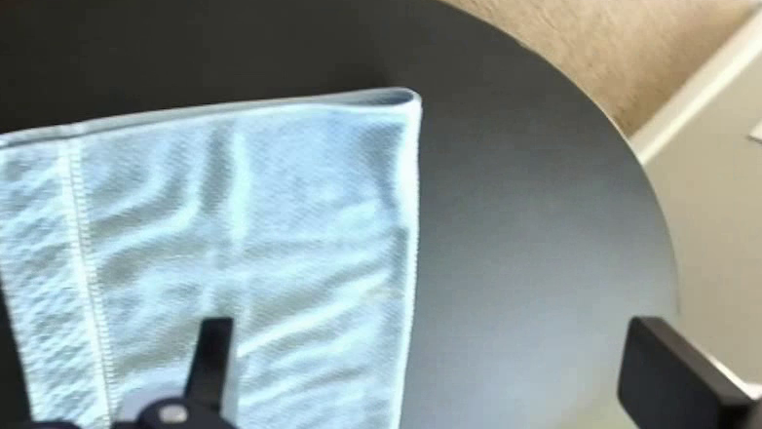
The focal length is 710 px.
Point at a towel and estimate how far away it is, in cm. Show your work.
Pixel: (224, 210)
Edges: (0, 281), (413, 294)
Size in the image = √((413 − 0)² + (294 − 281)²) = 413 px
Actual size ≈ 34.5 cm
Depth = focal length × actual size ÷ size in the image = 710 × 34.5 ÷ 413 = 59.3 cm
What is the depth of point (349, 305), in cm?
63.1
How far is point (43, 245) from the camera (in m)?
0.52
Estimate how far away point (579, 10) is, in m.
1.44
